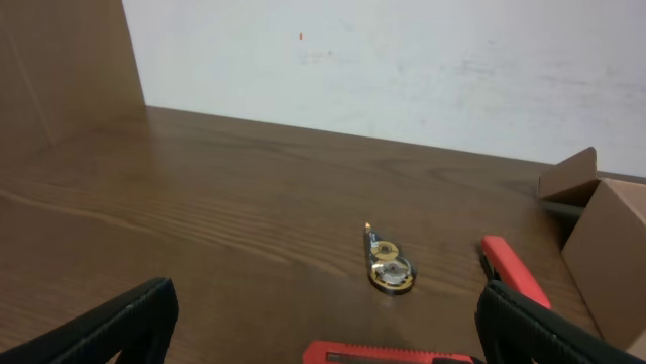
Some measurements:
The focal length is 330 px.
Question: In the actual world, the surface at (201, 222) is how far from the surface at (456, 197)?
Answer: That's roughly 34.0 cm.

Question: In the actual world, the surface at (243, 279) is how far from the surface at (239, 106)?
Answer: That's roughly 43.0 cm.

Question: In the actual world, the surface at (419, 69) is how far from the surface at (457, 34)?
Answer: That's roughly 7.4 cm.

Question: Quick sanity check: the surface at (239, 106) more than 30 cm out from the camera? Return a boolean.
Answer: True

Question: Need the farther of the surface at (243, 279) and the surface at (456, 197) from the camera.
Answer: I think the surface at (456, 197).

